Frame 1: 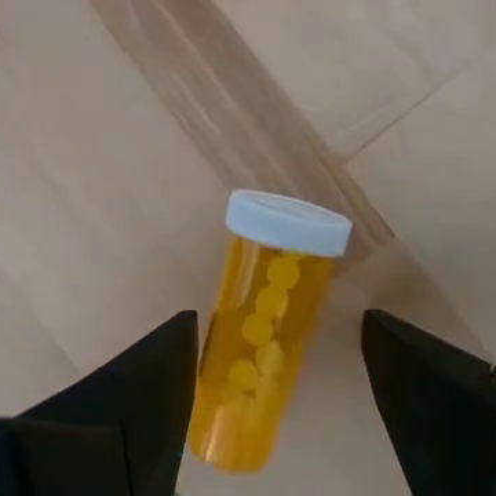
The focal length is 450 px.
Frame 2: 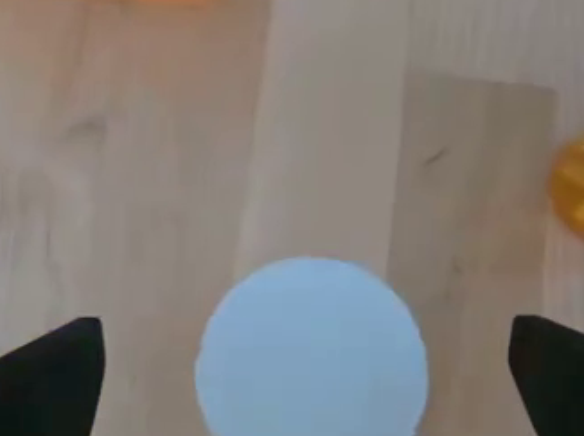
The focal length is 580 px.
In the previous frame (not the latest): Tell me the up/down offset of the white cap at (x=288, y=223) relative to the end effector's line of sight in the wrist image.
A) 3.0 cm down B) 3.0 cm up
B

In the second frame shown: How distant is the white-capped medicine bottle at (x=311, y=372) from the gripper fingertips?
0.5 cm

